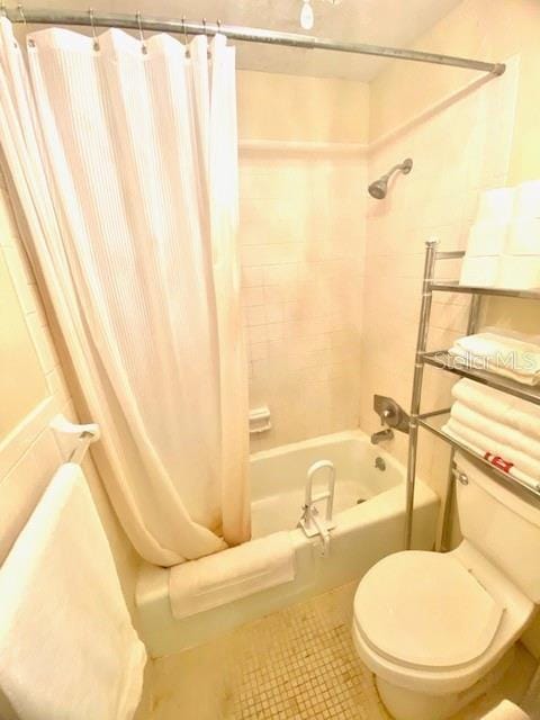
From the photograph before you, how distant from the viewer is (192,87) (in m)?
0.88

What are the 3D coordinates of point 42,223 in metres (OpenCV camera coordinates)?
(-0.58, -0.35, 0.78)

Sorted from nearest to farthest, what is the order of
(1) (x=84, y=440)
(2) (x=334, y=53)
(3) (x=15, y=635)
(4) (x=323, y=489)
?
(3) (x=15, y=635)
(1) (x=84, y=440)
(2) (x=334, y=53)
(4) (x=323, y=489)

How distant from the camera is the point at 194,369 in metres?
1.08

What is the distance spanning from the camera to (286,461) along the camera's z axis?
1.84 meters

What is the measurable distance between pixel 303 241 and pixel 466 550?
4.83ft

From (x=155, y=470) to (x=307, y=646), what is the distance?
0.93 meters

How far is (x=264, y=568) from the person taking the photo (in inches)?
45.9

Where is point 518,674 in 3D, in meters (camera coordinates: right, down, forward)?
(0.88, 1.11, 1.08)

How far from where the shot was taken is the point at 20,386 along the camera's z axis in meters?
0.64

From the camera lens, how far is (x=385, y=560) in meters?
1.08

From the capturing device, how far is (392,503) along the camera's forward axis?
1365mm

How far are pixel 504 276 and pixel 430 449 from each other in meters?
0.88

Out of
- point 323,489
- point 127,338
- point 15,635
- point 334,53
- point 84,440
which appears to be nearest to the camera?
point 15,635

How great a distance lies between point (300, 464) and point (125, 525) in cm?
105

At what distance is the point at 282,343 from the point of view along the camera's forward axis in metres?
1.69

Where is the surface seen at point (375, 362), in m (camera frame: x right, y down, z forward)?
(0.60, 0.02, 1.74)

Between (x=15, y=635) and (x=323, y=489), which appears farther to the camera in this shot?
(x=323, y=489)

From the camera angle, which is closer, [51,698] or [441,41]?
[51,698]

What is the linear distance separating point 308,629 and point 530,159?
184 cm

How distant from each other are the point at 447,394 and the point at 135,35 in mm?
1780

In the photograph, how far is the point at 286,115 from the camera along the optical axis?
140 centimetres

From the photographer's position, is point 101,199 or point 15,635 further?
point 101,199
